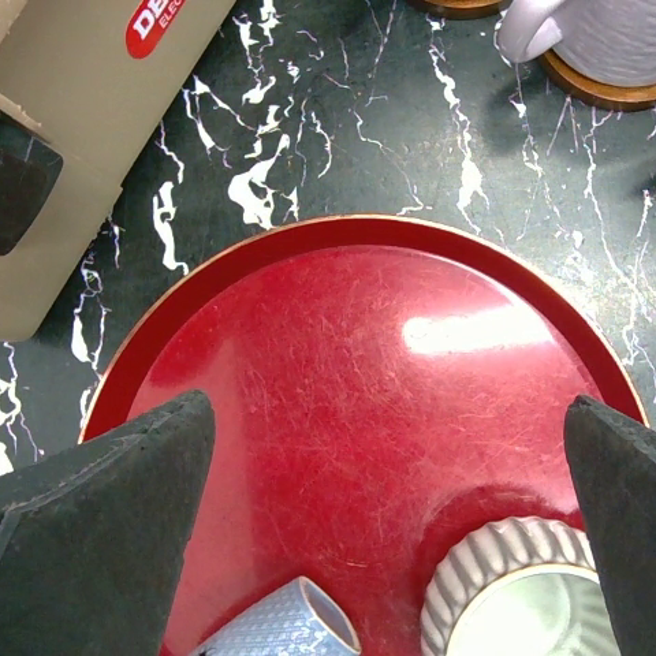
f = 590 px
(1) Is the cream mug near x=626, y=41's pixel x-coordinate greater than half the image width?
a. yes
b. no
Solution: a.
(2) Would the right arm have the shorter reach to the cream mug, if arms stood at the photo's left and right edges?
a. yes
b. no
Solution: a.
